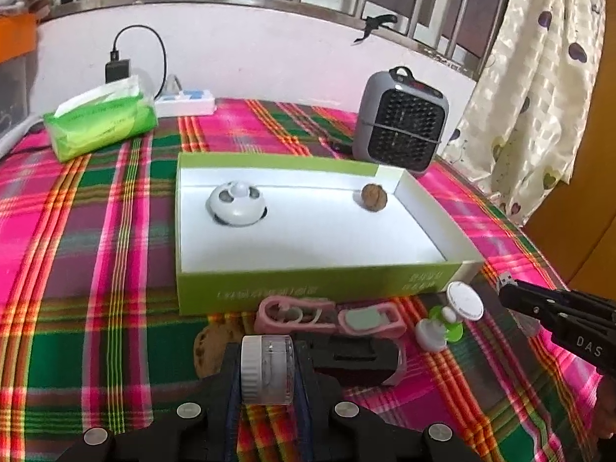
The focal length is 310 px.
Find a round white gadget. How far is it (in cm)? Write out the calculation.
Location: (233, 203)
Opposite edges: (207, 203), (265, 203)
Apparent span = 265 - 207 = 58 px
Actual span ≈ 4.6 cm
Depth = focal length * actual span / apparent span = 310 * 4.6 / 58 = 24.6 cm
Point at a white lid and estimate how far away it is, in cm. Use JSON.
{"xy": [465, 302], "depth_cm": 17.8}
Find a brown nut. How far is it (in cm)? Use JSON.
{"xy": [374, 196], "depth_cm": 27.6}
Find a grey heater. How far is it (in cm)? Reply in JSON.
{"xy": [402, 117], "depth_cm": 31.0}
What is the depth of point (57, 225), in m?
0.212
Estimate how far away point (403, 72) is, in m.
0.536
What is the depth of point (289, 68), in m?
0.515
